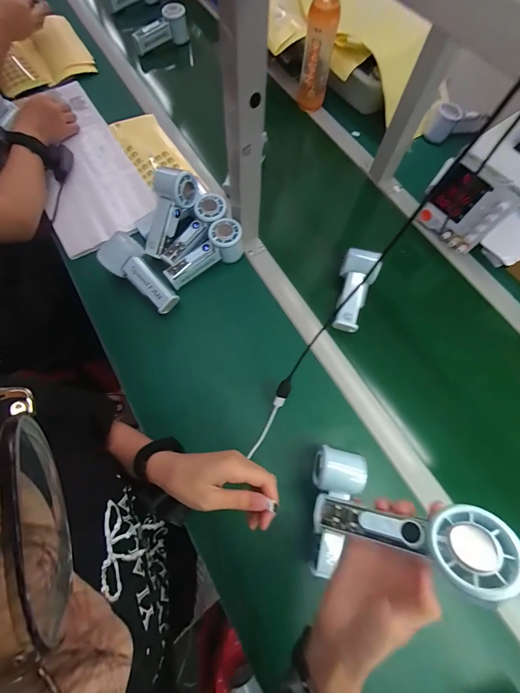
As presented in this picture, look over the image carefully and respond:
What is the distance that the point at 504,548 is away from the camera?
0.203 metres

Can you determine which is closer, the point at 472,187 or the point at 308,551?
the point at 308,551

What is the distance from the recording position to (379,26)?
2.163 feet

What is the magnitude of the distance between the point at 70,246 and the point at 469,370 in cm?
102.5

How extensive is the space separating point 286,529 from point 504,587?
0.906 feet

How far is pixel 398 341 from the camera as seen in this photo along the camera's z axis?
32.87 inches

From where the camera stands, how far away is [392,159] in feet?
1.964

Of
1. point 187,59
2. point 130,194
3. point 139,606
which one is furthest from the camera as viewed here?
point 187,59

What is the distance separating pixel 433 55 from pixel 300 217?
629 millimetres

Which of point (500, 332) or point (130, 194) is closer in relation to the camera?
point (130, 194)

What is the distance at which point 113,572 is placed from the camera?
0.847 feet

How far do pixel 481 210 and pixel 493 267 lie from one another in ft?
0.478

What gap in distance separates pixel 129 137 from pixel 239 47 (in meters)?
0.481

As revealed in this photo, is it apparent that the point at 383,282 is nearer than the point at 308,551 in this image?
No

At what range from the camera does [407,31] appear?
636 mm

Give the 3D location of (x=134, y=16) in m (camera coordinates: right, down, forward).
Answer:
(-0.386, -1.016, 0.895)

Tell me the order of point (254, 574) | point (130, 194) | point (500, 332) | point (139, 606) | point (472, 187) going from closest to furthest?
point (139, 606), point (254, 574), point (472, 187), point (130, 194), point (500, 332)

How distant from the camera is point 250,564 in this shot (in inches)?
15.61

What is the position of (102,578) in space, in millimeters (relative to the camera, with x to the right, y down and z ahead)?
(-133, 197, 246)

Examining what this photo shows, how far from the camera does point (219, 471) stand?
289mm

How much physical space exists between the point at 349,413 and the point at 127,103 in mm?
1025

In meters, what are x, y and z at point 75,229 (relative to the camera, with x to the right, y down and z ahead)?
(-0.398, -0.253, 0.627)

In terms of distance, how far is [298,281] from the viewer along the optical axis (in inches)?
47.30
